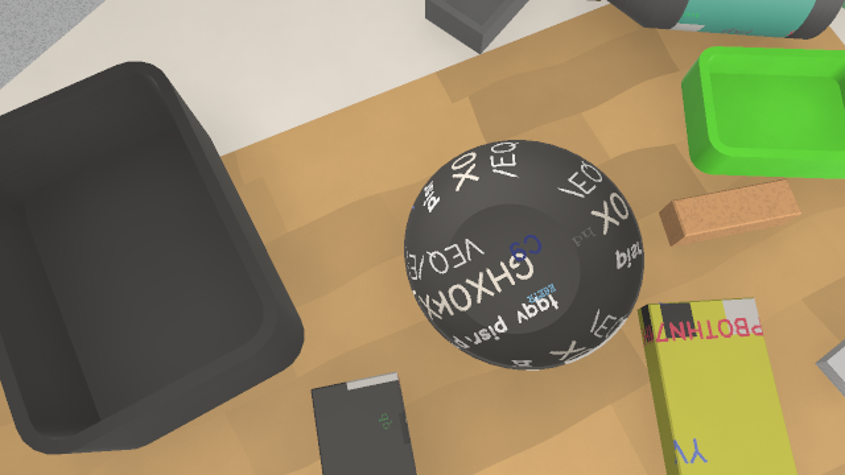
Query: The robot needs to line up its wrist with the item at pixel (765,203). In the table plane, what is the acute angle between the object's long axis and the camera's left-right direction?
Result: ~11°
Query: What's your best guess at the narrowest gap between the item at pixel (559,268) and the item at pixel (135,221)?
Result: ~5.8 cm
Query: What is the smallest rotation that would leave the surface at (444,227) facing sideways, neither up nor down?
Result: ~51°
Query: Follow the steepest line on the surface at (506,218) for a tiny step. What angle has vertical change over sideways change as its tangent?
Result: ~0°
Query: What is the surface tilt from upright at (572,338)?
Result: ~41°
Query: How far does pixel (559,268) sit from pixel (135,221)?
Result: ~23.1 cm
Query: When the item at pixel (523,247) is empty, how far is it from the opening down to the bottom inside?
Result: ~3.5 cm
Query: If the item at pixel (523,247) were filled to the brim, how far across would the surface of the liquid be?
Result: ~11.2 cm
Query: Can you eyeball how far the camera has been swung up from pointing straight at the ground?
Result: ~18°
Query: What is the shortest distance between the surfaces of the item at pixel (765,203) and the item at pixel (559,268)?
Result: ~3.3 cm
